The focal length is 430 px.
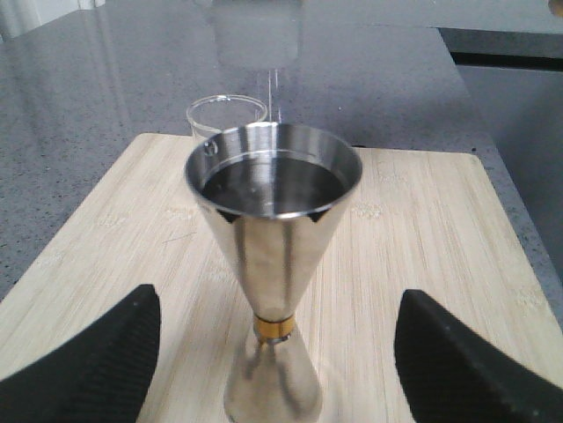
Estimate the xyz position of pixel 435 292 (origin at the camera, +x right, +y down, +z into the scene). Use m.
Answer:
(0.081, 0.052, 0.230)

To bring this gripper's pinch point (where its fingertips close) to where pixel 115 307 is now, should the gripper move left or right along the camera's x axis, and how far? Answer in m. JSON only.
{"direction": "left", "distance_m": 0.036}

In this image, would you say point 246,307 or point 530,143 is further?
point 530,143

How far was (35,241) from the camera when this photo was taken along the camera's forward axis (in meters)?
0.28

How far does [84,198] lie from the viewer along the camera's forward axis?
32.3 centimetres

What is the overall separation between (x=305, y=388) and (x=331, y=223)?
0.09 meters

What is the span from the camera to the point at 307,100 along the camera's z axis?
472 millimetres

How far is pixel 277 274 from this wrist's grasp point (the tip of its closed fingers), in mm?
12

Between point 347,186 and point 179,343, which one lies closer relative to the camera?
point 347,186

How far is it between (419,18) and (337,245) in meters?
0.63

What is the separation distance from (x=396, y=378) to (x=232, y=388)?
7.1 cm

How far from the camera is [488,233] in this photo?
26.9cm

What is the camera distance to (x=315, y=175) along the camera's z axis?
0.13m

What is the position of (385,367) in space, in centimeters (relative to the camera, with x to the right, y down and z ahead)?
(4.6, 7.7, 19.4)

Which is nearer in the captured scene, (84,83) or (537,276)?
(537,276)

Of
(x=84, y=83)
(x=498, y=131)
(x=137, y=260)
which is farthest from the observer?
(x=498, y=131)

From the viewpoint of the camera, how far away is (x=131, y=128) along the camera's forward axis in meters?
0.41

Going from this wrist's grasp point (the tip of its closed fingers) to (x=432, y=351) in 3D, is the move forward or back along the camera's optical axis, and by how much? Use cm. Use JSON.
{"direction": "back", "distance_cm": 2.2}

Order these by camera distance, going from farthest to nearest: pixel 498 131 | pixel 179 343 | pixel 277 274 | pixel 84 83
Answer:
pixel 498 131
pixel 84 83
pixel 179 343
pixel 277 274

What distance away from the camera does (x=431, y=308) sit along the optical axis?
0.333ft

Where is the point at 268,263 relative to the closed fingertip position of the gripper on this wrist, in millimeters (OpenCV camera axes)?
(-3, -14, 1)

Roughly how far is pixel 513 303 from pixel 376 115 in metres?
0.26

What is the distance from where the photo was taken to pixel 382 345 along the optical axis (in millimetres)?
203

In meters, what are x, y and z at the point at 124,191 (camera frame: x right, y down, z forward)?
(-0.109, -0.002, 0.300)

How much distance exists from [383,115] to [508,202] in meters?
0.16

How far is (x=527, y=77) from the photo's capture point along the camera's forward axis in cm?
74.5

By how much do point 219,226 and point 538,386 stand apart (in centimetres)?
7.5
